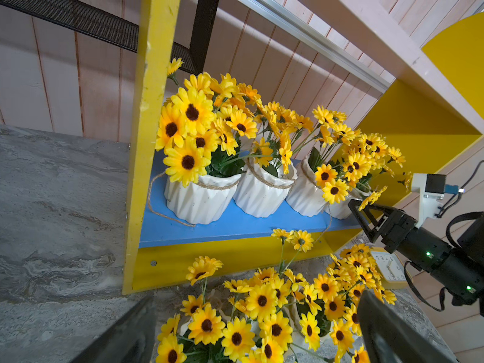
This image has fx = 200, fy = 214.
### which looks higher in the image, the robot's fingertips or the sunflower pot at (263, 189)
the sunflower pot at (263, 189)

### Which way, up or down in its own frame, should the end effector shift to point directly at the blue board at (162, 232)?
down

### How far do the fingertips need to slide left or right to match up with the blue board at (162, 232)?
11.5 cm to the left

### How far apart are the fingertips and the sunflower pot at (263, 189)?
20.7 cm

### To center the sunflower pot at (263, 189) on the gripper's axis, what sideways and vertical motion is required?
0.9 cm to the right, 5.1 cm down

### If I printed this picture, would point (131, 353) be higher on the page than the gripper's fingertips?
no

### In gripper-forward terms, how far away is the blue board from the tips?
13.5 cm

